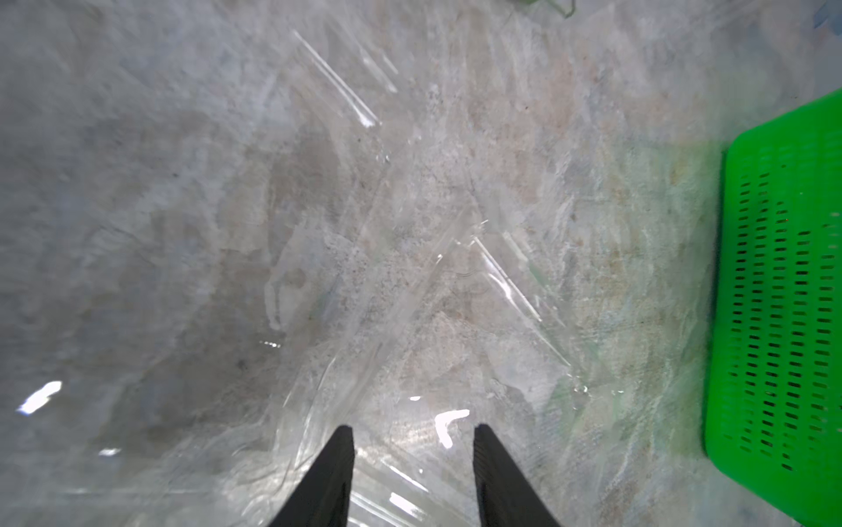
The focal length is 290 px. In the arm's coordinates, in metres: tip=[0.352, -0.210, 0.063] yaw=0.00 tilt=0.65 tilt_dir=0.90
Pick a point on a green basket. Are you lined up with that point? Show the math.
Green basket: pixel (750, 388)
Spot straight below the gripper: (371, 385)
Gap right in the picture ≈ 0.319 m
Gap up in the picture ≈ -0.040 m
Picture right, in the arm's axes = (cos(yaw), sin(yaw)) = (cos(0.00), sin(0.00)) = (1.000, 0.000)
Picture up, in the arm's axes = (-sin(yaw), cos(yaw)) = (0.000, 1.000)
Move = gap right × picture right + gap up × picture up = 0.319 × (1.000, 0.000) + (-0.040) × (0.000, 1.000) = (0.319, -0.040) m
New position = tip + move = (0.352, -0.210) + (0.319, -0.040) = (0.671, -0.250) m
Distance to move = √(0.319² + (-0.040)²) = 0.321 m
Lined up (within 0.02 m)? 0.321 ≥ 0.02, so no
